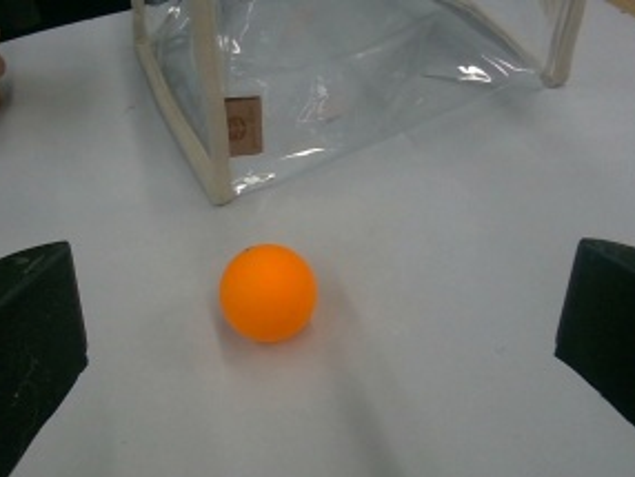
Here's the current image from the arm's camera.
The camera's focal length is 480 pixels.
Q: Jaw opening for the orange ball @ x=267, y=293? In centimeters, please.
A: roughly 3.8 cm
